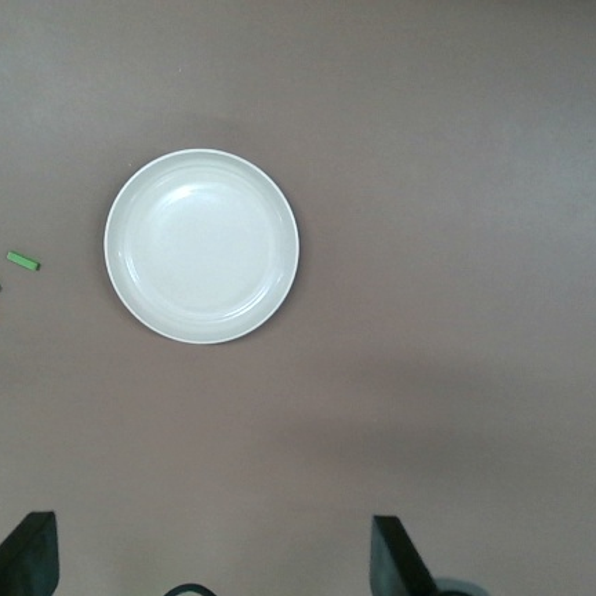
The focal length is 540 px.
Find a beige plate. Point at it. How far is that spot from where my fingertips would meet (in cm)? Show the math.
Where the fingertips would meet: pixel (219, 527), depth ≈ 16.4 cm
Beige plate: pixel (202, 246), depth ≈ 56.7 cm
Ahead = object depth - fingertip depth = 56.7 - 16.4 = 40.3 cm
Right of the fingertips ≈ -4.5 cm
Down from the fingertips ≈ -15.2 cm
Distance = √(ahead² + right² + down²) = √(40.3² + (-4.5)² + (-15.2)²) = 43.3 cm
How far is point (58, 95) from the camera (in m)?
0.54
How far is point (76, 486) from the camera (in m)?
0.63
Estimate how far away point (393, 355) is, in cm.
60.2
